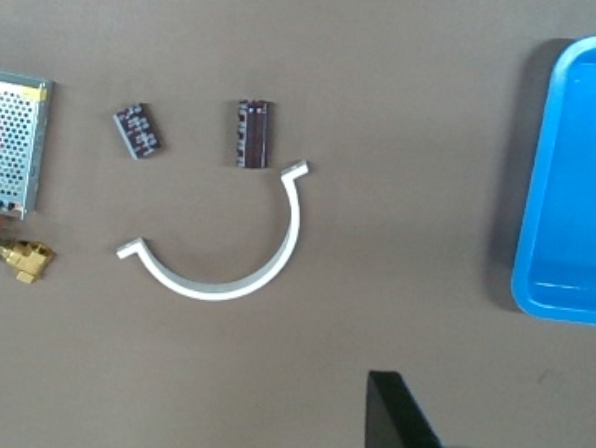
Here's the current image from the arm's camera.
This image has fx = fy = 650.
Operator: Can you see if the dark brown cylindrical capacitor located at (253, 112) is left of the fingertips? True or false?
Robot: false
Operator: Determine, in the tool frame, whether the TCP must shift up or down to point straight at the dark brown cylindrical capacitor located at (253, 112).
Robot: up
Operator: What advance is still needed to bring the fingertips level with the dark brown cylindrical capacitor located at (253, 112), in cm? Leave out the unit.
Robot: 43.4
